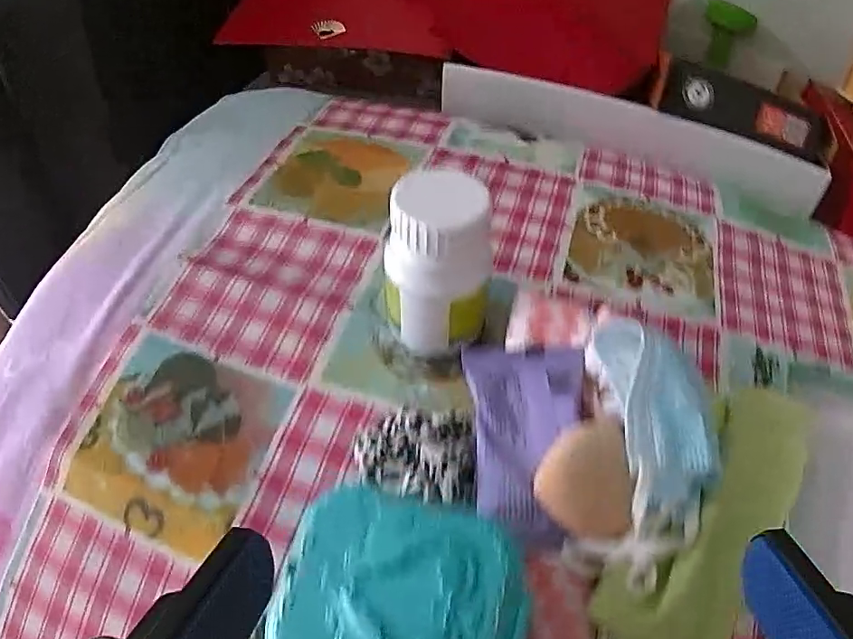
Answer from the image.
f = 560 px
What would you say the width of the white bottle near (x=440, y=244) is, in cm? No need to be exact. I'd put it at 5 centimeters.
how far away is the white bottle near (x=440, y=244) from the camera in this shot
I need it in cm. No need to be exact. About 25 centimeters.
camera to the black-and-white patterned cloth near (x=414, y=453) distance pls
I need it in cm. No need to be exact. It's 25 centimeters away.
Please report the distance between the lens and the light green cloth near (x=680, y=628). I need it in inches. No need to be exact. Estimated at 8 inches.
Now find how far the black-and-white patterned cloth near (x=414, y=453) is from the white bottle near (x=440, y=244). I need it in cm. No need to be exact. The distance is about 10 centimeters.
